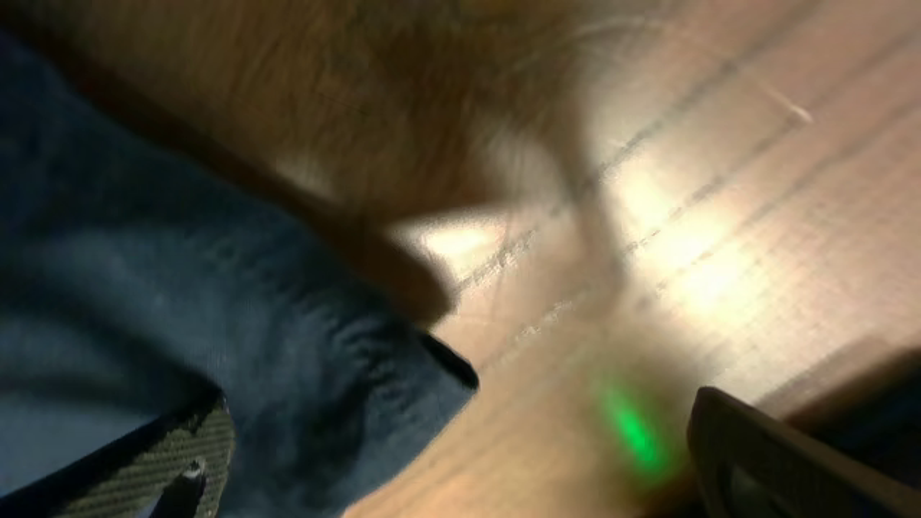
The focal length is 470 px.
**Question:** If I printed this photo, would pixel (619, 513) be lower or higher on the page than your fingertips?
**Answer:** Lower

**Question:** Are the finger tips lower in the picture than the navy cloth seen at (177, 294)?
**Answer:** Yes

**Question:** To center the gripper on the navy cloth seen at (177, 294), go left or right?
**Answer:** Left

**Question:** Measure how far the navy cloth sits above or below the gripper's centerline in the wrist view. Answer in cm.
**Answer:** Up 3.3 centimeters

